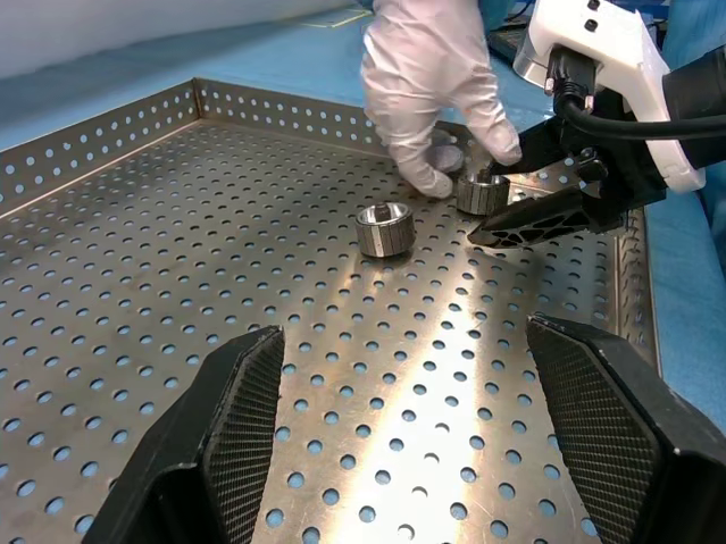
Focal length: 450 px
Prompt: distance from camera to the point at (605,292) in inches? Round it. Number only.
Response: 10

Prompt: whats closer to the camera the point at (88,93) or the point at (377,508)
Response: point at (377,508)

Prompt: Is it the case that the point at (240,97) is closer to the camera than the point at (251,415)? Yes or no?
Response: no

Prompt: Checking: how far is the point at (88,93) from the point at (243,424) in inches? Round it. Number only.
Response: 21

